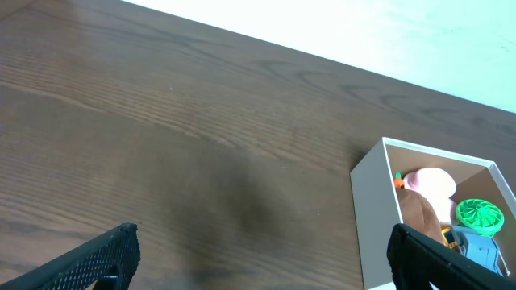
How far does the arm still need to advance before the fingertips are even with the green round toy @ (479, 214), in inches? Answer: 8.1 inches
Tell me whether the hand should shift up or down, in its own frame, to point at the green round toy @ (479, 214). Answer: down
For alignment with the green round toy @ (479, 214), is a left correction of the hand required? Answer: no
